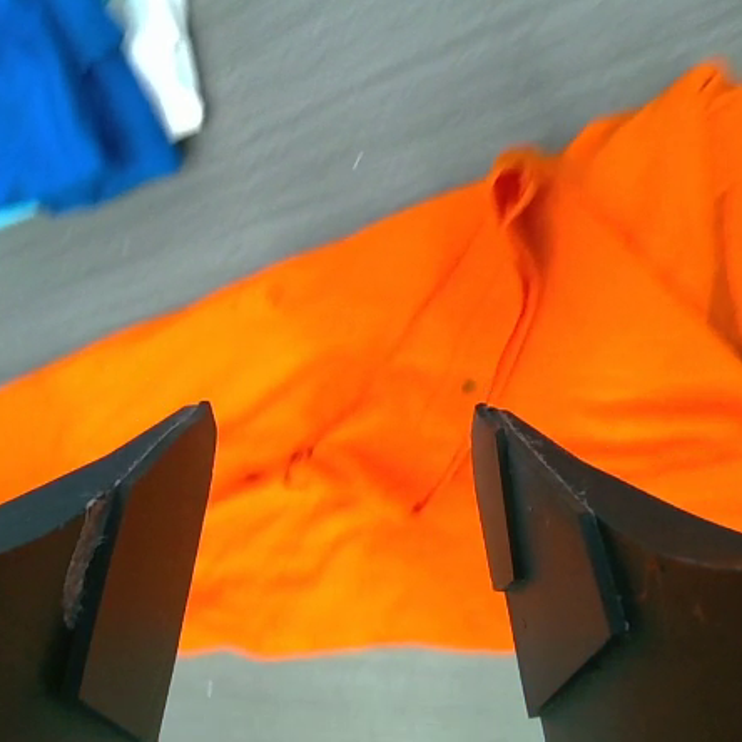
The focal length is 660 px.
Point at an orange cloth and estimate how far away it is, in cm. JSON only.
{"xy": [604, 291], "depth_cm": 23.8}
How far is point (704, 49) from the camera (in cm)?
22.8
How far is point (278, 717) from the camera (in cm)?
36.0
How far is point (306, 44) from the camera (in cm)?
30.2
